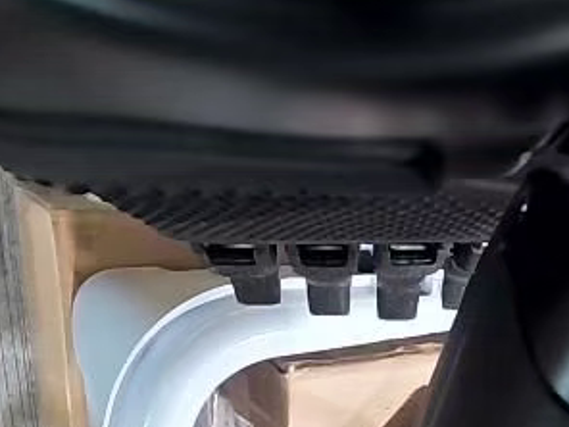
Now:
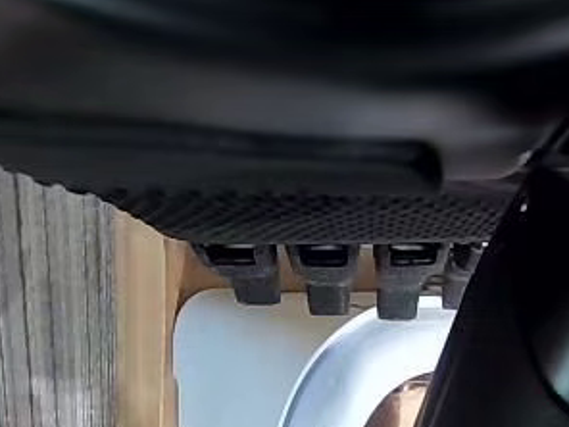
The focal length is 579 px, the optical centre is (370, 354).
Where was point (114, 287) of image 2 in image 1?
[22, 270]
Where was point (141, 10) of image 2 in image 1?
on the gripper
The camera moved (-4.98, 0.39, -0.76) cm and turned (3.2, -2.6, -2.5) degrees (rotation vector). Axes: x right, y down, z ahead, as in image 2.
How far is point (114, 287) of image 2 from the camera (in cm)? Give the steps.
In image 1: (22, 270)
Lens distortion: small
With the camera's turn undone = (22, 270) rotated by (-3.2, 2.6, 2.5) degrees = (62, 290)
Parallax in x = 62 - 114 = -52 px
Pixels from centre = 62 - 370 = -308 px
Depth = (focal length × move right - pixels from centre × move ahead) / parallax = (579 × (-4.98) - (-308) × (-0.76)) / (-52) = (-2883.42 - 234.08) / (-52) = -3117.5 / (-52) = 60.0 cm
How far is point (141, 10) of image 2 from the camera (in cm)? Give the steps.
In image 1: it moves with the camera, so can't triangulate
Depth by eye ≈ 4.1 cm
